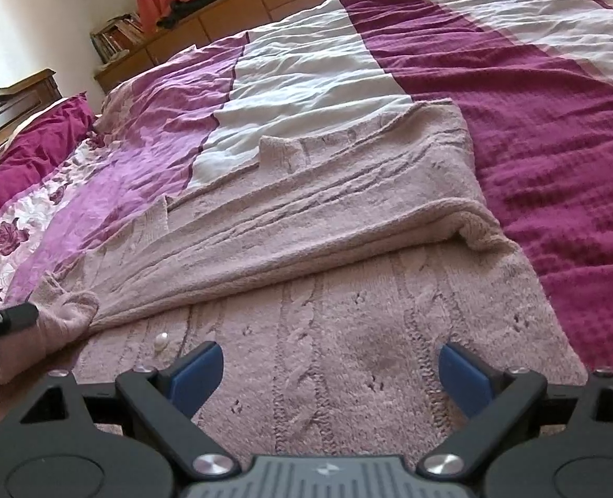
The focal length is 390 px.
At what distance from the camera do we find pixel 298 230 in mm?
274

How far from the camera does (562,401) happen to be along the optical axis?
0.073m

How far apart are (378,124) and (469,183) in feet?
0.485

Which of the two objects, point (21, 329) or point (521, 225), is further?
point (21, 329)

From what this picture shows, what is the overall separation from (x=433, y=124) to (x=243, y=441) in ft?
0.850

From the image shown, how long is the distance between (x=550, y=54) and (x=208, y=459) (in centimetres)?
47.5

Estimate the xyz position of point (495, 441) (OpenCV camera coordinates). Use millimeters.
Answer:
(34, 35, 59)

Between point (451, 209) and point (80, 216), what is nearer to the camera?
point (451, 209)

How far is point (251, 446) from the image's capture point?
0.535 ft

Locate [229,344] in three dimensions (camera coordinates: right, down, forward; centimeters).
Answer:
(-4.6, 5.6, 22.4)

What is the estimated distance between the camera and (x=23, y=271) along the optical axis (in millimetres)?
581

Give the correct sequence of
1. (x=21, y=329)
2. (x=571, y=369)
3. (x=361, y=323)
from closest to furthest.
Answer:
1. (x=571, y=369)
2. (x=361, y=323)
3. (x=21, y=329)

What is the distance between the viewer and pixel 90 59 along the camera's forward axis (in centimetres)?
216.8

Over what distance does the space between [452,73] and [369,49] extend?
25.6cm

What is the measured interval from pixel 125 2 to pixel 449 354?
9.958 feet

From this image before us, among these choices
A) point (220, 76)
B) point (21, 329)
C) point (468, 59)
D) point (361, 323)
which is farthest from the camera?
point (220, 76)

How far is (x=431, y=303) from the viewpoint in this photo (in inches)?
7.13

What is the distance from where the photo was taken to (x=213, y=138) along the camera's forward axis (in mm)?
568

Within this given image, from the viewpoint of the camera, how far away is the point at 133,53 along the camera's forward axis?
212.3 centimetres

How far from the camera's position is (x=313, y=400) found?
16.9 cm

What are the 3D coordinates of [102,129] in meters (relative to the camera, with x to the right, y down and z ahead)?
(-0.728, -0.421, 1.208)

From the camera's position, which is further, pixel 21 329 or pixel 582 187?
pixel 21 329

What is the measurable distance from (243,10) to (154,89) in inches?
52.98
